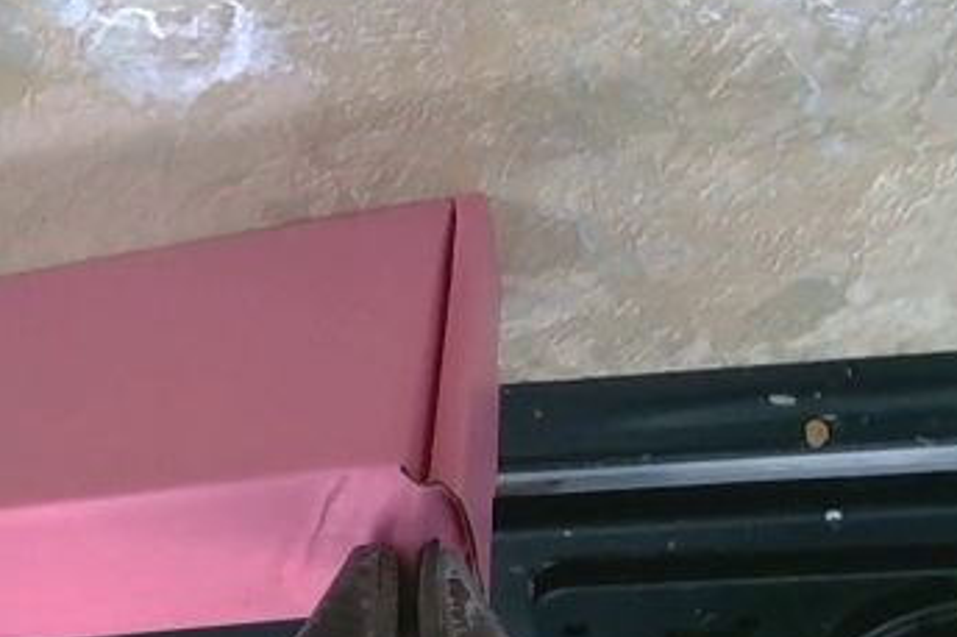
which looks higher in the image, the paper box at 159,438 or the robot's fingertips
The paper box at 159,438 is higher in the image.
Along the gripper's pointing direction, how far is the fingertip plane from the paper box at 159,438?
About 2 cm.
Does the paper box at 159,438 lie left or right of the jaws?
Looks like left.
